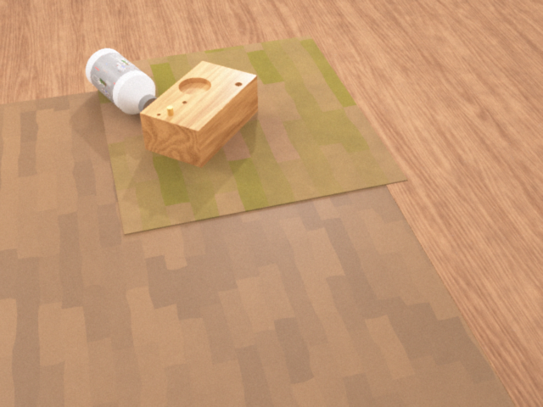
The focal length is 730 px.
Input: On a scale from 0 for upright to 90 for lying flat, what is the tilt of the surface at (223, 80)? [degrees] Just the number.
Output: 90
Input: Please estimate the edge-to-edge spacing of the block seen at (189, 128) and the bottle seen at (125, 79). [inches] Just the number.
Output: 0.6
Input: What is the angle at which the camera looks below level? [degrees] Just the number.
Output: 41
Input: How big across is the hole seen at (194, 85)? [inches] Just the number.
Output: 1.8
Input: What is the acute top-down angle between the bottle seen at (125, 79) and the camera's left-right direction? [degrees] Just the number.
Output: 52
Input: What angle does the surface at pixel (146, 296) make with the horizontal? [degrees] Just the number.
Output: 0
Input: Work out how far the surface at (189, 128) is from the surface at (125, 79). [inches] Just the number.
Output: 6.4
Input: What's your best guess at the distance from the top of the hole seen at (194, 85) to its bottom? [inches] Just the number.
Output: 0.3
